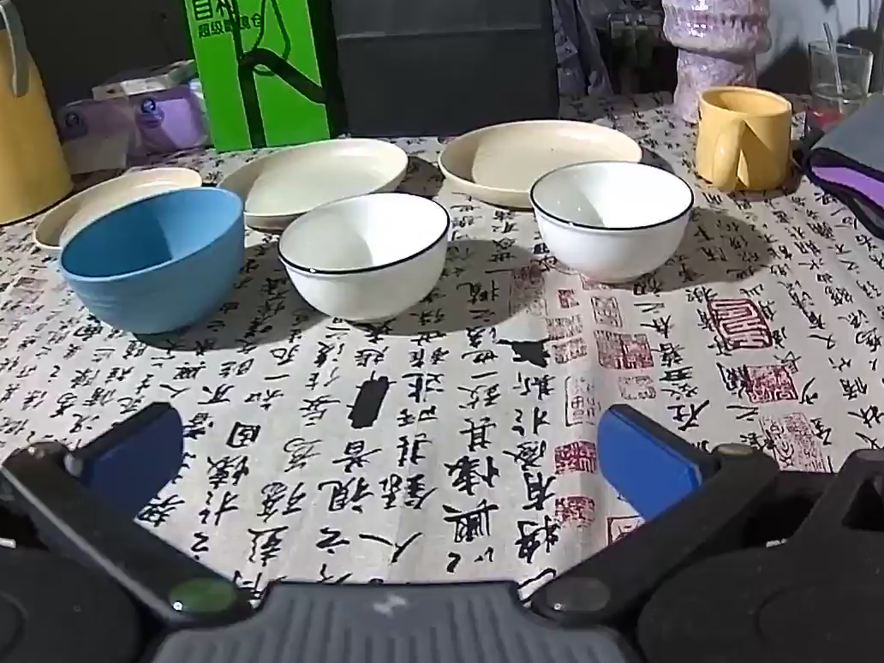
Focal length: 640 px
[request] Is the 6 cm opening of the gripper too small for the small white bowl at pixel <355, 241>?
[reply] Yes.
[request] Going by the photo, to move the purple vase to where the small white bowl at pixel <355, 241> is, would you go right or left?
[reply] Left.
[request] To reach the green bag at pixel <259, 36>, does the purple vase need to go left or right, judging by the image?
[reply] Left.
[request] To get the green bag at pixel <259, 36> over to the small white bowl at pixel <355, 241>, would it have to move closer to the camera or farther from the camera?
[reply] Closer.
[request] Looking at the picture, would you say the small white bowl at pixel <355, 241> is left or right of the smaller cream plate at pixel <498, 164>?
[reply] Left.
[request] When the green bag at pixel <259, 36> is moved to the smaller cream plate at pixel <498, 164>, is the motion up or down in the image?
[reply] Down.
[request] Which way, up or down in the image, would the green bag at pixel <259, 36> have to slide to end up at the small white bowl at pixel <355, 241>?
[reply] Down.
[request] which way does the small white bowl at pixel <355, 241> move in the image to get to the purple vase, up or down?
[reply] Up.
